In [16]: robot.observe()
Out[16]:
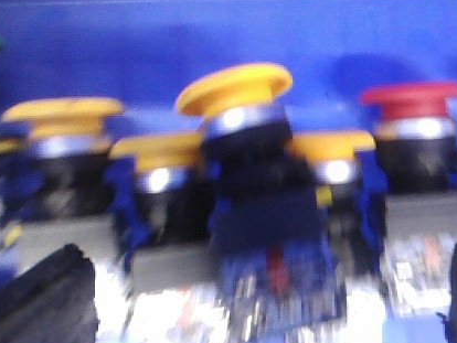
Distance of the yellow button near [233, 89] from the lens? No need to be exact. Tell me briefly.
Somewhere near 16 cm.
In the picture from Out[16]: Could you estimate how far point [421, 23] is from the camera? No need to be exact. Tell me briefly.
Roughly 21 cm.
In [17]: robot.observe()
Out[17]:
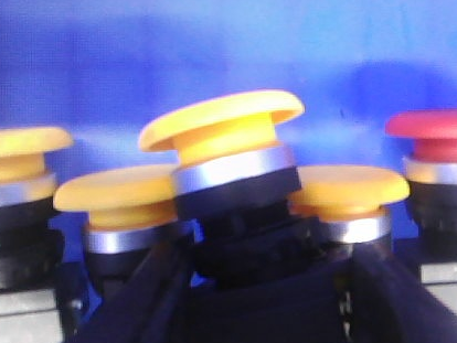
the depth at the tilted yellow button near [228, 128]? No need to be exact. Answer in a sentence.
I'd say 11 cm.
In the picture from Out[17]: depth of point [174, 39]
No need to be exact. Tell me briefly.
Approximately 17 cm.
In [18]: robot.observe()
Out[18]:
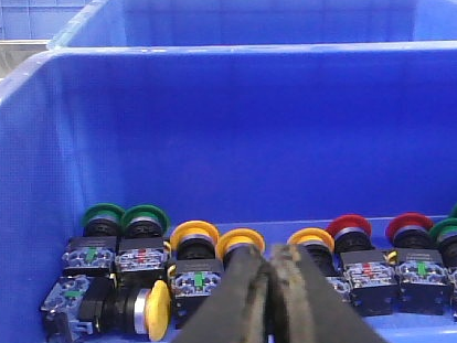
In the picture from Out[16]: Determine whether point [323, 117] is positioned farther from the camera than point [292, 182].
Yes
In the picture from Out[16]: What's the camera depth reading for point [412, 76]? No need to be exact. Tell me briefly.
Maybe 21 cm.
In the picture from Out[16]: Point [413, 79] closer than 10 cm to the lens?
No
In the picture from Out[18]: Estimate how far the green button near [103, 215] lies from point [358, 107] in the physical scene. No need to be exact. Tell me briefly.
Approximately 22 cm.
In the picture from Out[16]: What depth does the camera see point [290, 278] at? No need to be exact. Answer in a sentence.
It's roughly 15 cm from the lens.
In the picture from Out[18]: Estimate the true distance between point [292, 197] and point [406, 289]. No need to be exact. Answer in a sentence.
It's about 13 cm.
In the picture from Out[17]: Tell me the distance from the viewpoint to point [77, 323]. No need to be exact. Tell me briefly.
Looks like 15 cm.
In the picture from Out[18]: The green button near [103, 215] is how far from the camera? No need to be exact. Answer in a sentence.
Its depth is about 44 cm.
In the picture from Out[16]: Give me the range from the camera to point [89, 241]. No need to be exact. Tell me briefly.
Estimated at 18 cm.
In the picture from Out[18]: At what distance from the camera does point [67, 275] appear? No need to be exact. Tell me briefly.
39 cm.
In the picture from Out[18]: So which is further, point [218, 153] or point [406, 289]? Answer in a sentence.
Point [218, 153] is the farther one.
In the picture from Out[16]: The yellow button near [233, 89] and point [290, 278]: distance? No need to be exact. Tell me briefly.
Just about 6 cm.
